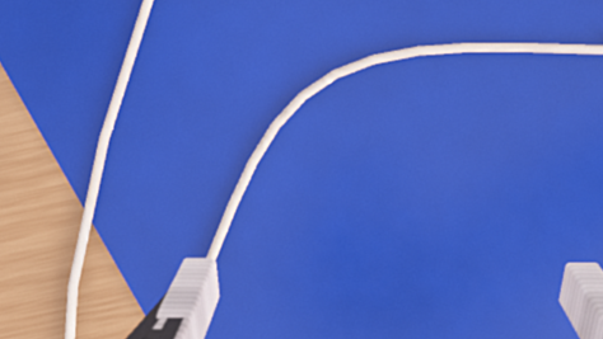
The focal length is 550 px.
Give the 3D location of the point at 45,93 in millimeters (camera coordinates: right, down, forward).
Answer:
(-116, -35, 260)

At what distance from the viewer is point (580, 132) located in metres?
0.23

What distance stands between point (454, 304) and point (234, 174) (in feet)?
0.37

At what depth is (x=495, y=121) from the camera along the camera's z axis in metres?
0.24

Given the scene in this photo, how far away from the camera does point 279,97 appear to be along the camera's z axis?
248 millimetres

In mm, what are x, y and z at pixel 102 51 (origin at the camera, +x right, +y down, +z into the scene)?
(-90, -54, 258)

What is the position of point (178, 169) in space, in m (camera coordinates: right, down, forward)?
(-0.055, 0.000, 0.251)

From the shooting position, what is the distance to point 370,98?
0.24 m

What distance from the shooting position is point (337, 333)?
0.782 feet

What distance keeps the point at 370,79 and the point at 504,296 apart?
111mm

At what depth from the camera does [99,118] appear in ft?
0.84

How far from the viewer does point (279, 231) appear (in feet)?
0.80

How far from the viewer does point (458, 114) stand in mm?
239

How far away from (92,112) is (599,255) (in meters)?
0.23

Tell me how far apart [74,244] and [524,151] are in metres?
0.20

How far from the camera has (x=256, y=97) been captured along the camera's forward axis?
0.818 feet
